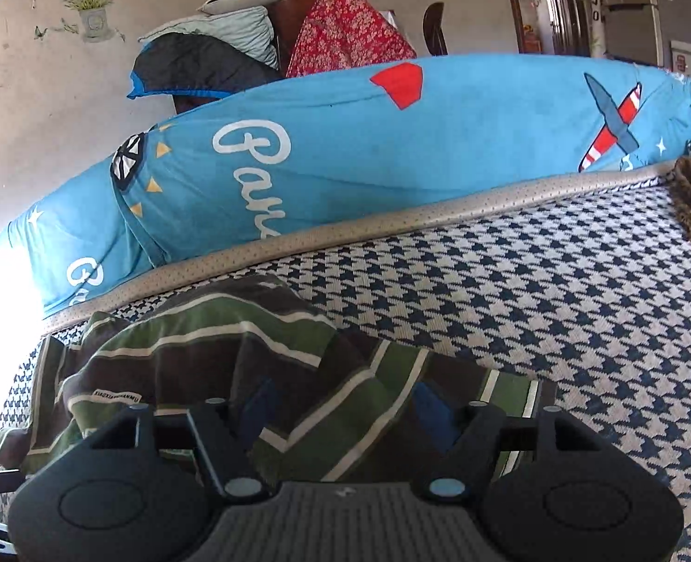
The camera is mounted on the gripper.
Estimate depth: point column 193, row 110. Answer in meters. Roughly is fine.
0.36 m
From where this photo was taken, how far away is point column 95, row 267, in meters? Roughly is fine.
0.39 m
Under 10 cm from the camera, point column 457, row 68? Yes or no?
No
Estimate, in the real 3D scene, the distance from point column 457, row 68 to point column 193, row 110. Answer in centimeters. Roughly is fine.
32 cm
